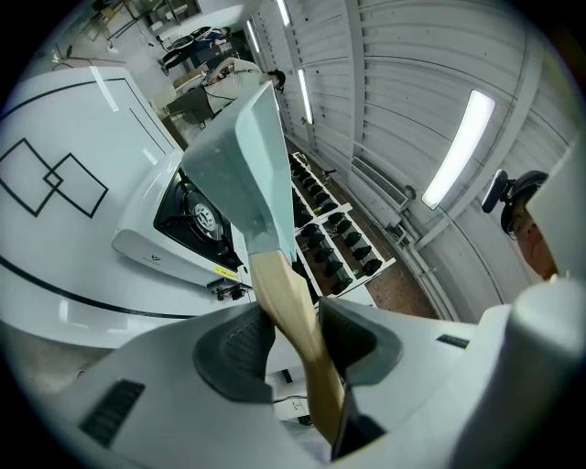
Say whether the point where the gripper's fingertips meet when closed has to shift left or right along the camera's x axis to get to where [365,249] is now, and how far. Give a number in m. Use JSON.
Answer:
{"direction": "right", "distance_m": 0.854}

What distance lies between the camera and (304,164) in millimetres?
2768

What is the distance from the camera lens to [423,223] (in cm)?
169.3

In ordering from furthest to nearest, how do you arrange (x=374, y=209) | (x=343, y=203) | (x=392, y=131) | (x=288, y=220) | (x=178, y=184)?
1. (x=343, y=203)
2. (x=374, y=209)
3. (x=392, y=131)
4. (x=178, y=184)
5. (x=288, y=220)

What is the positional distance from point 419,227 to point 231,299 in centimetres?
264.2

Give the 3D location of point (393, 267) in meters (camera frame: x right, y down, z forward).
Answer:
(1.652, 0.575, 1.989)

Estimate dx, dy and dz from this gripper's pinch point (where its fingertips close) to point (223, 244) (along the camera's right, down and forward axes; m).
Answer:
(-0.175, -0.028, 0.197)

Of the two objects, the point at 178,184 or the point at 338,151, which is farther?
the point at 338,151

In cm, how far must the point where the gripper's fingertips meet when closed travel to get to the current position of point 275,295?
4.2

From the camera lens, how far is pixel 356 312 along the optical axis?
0.212ft

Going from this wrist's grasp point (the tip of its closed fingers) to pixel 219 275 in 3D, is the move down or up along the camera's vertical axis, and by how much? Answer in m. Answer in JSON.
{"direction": "down", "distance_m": 0.030}

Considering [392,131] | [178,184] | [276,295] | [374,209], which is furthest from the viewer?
[374,209]

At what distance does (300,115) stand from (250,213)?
5049 mm

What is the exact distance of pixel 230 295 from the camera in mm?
337

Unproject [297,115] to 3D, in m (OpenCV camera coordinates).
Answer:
(0.091, -3.893, 3.748)

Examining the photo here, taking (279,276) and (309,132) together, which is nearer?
(279,276)

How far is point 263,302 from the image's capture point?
0.257 feet

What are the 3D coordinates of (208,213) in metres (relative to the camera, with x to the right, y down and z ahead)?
(-0.206, -0.047, 0.299)

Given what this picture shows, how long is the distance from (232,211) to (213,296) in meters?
0.326

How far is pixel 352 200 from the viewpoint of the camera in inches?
109.73

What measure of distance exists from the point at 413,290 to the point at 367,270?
1.251m

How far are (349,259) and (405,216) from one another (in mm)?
1176

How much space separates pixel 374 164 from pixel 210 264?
288.8 cm

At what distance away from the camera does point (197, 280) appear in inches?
9.34

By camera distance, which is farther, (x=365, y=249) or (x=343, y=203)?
(x=343, y=203)

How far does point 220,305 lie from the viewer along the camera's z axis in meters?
0.306

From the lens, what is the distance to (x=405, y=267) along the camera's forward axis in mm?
1939
